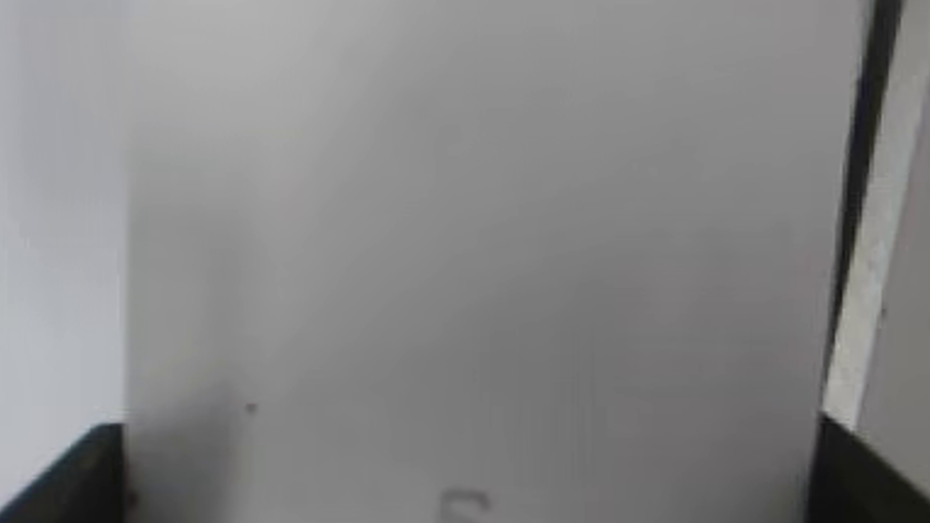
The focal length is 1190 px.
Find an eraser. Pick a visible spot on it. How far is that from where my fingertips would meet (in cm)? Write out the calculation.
Where the fingertips would meet: pixel (453, 495), depth ≈ 12.1 cm
Eraser: pixel (473, 193), depth ≈ 10.3 cm
Ahead = object depth − fingertip depth = 10.3 − 12.1 = -1.8 cm
Right of the fingertips ≈ 0.2 cm
Down from the fingertips ≈ -3.0 cm
Straight-line distance = √(ahead² + right² + down²) = √((-1.8)² + 0.2² + (-3.0)²) = 3.5 cm
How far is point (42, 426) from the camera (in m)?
0.17
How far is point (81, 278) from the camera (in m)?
0.17
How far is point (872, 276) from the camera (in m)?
0.16
